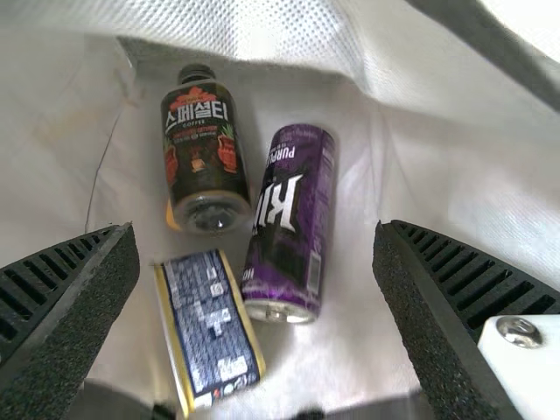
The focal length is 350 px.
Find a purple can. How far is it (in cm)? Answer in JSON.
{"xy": [292, 224], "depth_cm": 23.8}
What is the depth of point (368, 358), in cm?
24.3
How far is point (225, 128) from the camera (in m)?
0.279
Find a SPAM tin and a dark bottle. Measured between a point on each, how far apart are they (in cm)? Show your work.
SPAM tin: pixel (209, 323), depth ~ 20.9 cm
Dark bottle: pixel (206, 150), depth ~ 26.3 cm
Gap across the image ~ 11.6 cm
Depth gap = 26.3 - 20.9 = 5.4 cm
Total distance = sqrt(gap across the image**2 + depth gap**2) = sqrt(11.6**2 + 5.4**2) = 12.8 cm
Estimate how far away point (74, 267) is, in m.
0.090
